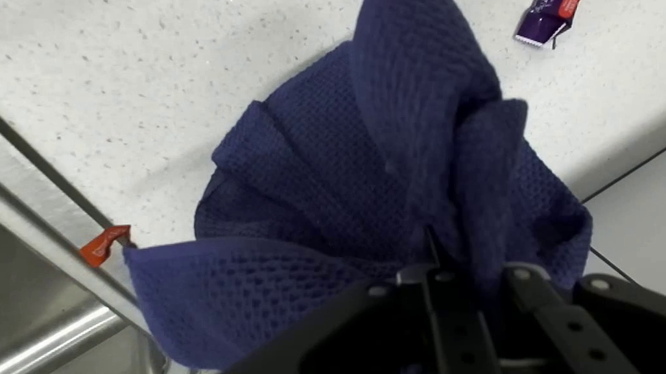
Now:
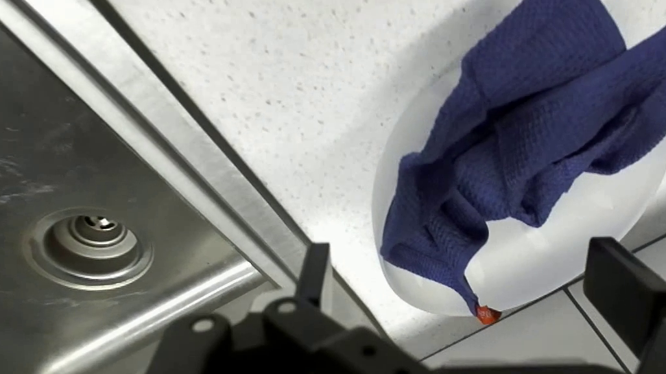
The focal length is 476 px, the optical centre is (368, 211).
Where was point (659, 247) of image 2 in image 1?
hidden
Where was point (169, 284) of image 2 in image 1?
[17, 337]
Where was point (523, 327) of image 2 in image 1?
hidden
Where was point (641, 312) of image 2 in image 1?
on the gripper
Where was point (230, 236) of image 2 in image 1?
[78, 277]
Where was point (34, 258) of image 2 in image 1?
out of view
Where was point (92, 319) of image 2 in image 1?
out of view
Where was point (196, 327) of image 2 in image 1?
on the gripper
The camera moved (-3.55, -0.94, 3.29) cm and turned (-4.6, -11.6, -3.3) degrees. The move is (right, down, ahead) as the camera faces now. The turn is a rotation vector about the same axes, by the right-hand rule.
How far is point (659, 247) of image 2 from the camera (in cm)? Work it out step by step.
Same point in image 1: hidden, so can't triangulate
Depth ≈ 55.3 cm
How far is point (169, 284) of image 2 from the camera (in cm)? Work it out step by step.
Same point in image 1: (17, 337)
Lens distortion: small
Without the rotation = (17, 337) rotated by (4.6, 11.6, 3.3) degrees = (147, 270)
Parallax in x = 147 - 169 = -22 px
Pixels from centre = 147 - 368 = -221 px
Depth = (focal length * move right - pixels from centre * move ahead) / parallax = (476 * (-3.55) - (-221) * 3.29) / (-22) = (-1689.8 - (-727.09)) / (-22) = -962.71 / (-22) = 43.8 cm
